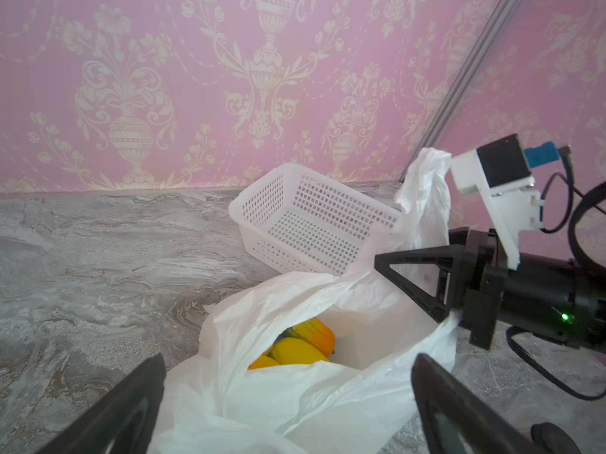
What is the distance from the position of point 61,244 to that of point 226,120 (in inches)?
15.45

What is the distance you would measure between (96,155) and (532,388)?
935 mm

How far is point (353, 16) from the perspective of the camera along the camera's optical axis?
1.828 ft

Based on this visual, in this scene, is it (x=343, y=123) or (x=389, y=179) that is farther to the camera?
(x=389, y=179)

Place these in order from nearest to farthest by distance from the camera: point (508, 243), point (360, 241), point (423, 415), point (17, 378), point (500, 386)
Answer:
1. point (423, 415)
2. point (508, 243)
3. point (17, 378)
4. point (500, 386)
5. point (360, 241)

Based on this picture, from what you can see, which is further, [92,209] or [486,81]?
[486,81]

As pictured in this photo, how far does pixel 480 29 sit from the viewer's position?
717mm

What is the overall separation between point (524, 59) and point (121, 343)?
1.041 m

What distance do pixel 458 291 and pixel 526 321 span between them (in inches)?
1.95

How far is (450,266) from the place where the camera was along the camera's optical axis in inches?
8.66

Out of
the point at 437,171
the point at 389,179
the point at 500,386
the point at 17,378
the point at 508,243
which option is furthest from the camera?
the point at 389,179

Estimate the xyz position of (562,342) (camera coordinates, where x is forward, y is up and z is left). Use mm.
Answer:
(200, -79, -189)

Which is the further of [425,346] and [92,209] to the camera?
[92,209]

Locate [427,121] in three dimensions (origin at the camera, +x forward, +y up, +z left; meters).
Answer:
(0.857, 0.326, -0.404)

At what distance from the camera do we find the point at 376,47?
0.624 m

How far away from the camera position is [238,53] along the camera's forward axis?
0.509 metres

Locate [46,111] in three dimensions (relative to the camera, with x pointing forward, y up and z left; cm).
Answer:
(43.5, 20.0, 47.3)

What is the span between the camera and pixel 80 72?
42.4 cm

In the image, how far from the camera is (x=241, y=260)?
0.506 meters

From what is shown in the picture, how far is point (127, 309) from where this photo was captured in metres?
0.379

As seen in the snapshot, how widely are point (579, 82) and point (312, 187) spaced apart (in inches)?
24.78

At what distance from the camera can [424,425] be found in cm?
8.6

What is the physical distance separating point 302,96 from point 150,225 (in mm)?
447
